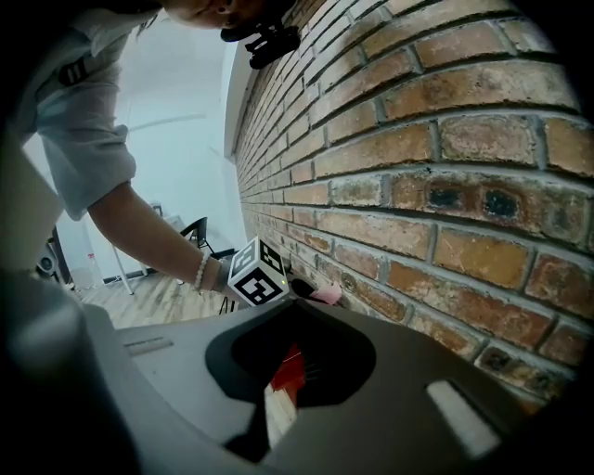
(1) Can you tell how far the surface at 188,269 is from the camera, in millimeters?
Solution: 181 mm
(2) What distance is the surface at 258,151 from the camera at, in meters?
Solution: 0.674 m
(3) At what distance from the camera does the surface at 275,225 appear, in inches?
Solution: 25.5 in
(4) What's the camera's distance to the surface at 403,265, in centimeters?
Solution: 17.0 cm
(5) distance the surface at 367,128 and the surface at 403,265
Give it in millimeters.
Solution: 210 mm
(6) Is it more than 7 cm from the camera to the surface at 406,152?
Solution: Yes
